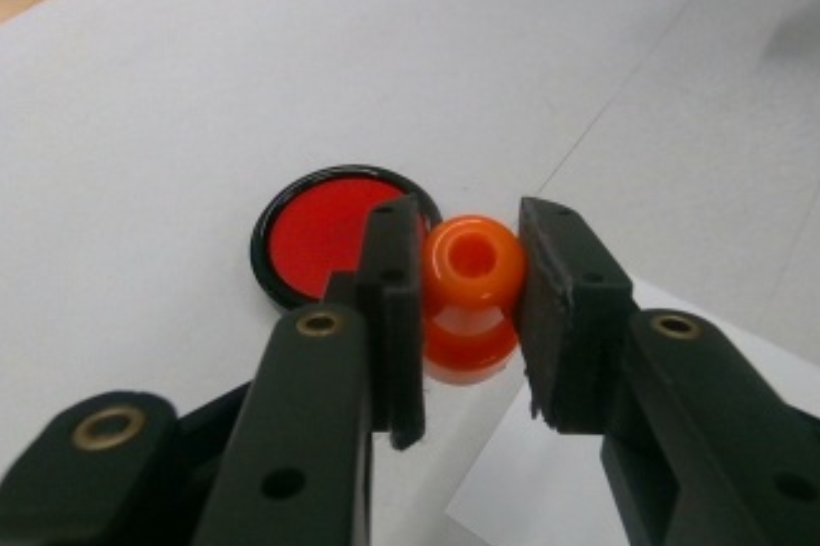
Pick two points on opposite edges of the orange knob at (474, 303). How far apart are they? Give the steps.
Physical size: about 3.3 cm
Edge pixels: (474, 216), (474, 380)
Size in pixels = 380 - 216 = 164 px
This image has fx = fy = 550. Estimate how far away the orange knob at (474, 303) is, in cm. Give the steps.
Distance = focal length * physical size / size in pixels = 550 * 3.3 / 164 = 11.1 cm
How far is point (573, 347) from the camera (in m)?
0.084
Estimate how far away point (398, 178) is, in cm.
20.8
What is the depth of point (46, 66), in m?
0.270
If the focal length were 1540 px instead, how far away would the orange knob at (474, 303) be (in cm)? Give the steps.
Distance = focal length * physical size / size in pixels = 1540 * 3.3 / 164 = 31.0 cm
